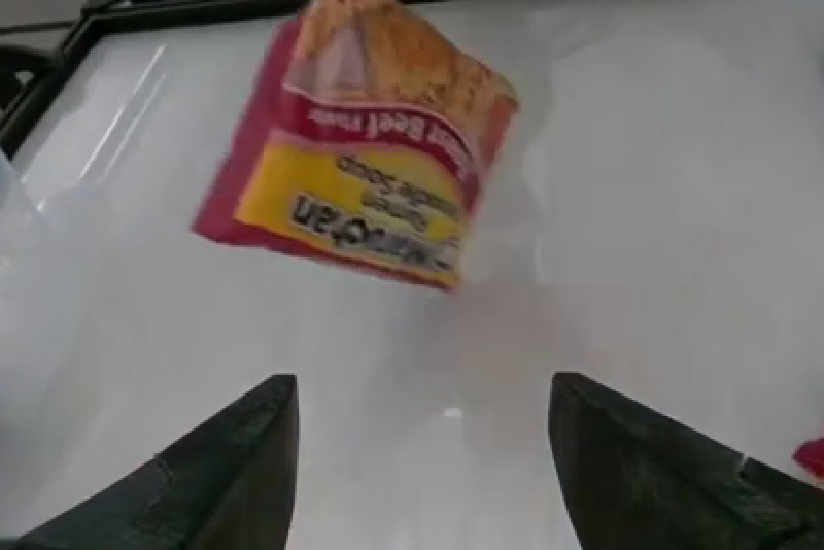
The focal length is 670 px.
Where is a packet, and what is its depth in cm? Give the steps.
Position in the image: (378, 114)
Opposite edges: (323, 258), (424, 23)
Size in the image = sqrt((424 - 323)^2 + (258 - 23)^2) = 256 px
True size ≈ 10.5 cm
Distance from the camera = focal length * true size / size in the image = 670 * 10.5 / 256 = 27.5 cm
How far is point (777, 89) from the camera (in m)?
0.404
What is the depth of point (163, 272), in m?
0.407
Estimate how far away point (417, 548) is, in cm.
27.2
